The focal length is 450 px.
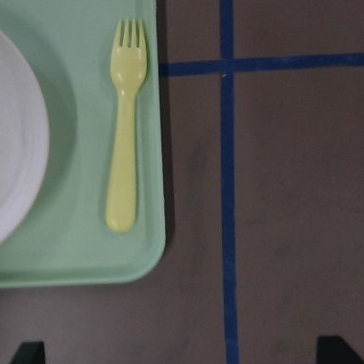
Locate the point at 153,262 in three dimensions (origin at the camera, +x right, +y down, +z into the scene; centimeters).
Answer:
(-2.1, 6.0, 32.9)

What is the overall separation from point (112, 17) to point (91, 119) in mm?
75

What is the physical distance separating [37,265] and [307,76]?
24.5 cm

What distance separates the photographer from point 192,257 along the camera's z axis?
33.8cm

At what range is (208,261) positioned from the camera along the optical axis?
33.9cm

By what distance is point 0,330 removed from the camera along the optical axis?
13.24 inches

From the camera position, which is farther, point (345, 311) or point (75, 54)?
point (345, 311)

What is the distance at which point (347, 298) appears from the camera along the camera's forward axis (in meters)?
0.34

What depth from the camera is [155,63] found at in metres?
0.32

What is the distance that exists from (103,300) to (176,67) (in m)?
0.18

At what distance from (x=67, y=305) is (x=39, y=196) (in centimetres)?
8.7

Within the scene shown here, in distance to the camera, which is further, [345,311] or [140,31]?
[345,311]

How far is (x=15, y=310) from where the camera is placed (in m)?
0.34

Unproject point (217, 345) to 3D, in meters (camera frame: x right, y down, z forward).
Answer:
(0.027, 0.125, 0.344)

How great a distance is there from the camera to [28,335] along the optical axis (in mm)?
338

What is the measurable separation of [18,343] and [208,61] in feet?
0.85

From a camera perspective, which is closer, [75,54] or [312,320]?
[75,54]

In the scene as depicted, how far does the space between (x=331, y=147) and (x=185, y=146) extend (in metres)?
0.11

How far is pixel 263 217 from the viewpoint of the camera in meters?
0.34

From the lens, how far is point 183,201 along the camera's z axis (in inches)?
13.19

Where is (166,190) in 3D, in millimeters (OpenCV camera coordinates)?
(-12, 6, 334)
